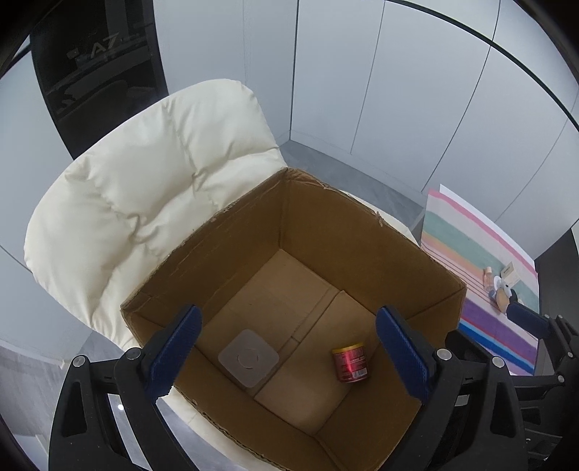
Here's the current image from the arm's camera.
<question>Estimate the distance between the camera and the surface at <311, 229>. [millimetres] A rough figure will do. Write numbers in words.</question>
<answer>Three hundred forty-seven millimetres</answer>
<question>Find an open cardboard box and give the pixel. Don't guess: give "none" if it isn't shown.</question>
<answer><362, 232></answer>
<question>Point to a red can. Don't guess: give "none" if it isn't shown.</question>
<answer><350, 363></answer>
<question>What's the camera depth reading for the surface at <307, 212> (millimetres)? A rough figure will do. Write numbers in words.</question>
<answer>Three hundred twenty-four millimetres</answer>
